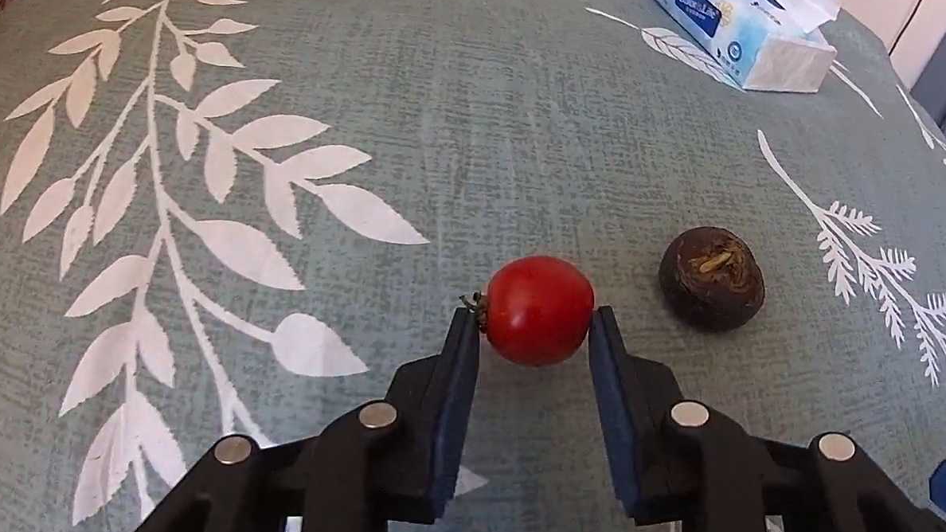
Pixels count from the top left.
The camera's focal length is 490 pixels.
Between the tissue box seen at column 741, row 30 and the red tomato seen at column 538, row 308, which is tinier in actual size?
The red tomato.

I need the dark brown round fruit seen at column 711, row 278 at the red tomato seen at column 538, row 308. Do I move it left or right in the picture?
Left.

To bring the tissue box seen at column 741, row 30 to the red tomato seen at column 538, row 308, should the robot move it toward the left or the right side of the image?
Left.

